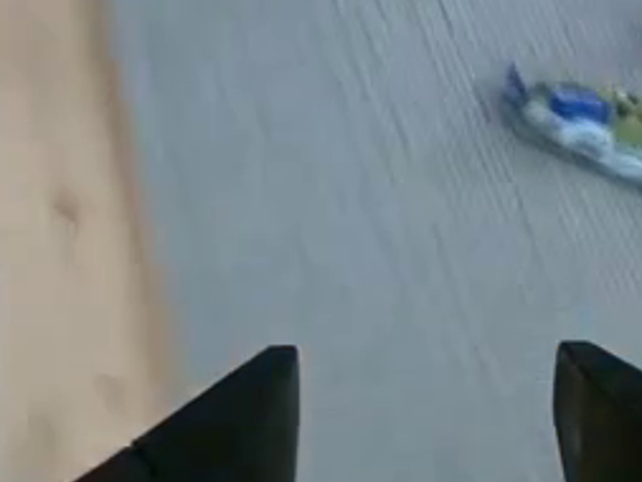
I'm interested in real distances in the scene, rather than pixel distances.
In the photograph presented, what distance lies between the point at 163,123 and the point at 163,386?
116mm

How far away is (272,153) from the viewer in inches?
13.69

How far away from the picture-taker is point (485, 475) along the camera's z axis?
0.956ft

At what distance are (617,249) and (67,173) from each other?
0.751 feet

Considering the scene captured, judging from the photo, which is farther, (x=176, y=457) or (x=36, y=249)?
(x=36, y=249)

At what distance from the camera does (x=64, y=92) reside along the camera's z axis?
0.350 metres

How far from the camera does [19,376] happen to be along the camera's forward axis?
0.298 meters

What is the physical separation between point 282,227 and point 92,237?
0.074 m

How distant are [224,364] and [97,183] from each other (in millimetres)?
92

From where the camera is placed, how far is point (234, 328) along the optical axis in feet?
0.995

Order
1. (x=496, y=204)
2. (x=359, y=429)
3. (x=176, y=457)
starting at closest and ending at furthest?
(x=176, y=457)
(x=359, y=429)
(x=496, y=204)

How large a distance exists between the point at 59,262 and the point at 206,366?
7.1 centimetres

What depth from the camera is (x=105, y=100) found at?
350mm

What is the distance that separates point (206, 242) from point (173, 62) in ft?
0.295

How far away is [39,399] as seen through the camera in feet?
0.944

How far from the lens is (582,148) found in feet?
1.134

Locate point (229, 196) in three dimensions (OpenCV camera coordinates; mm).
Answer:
(-37, -18, 336)

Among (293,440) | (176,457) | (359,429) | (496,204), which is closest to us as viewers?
(176,457)

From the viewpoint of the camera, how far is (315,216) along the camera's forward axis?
0.337 metres

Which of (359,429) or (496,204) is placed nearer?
(359,429)

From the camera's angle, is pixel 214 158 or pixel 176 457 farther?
pixel 214 158

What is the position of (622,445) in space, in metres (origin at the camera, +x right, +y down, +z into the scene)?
(0.031, 0.021, 0.082)

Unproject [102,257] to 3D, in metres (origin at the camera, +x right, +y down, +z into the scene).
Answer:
(-0.083, 0.006, 0.318)
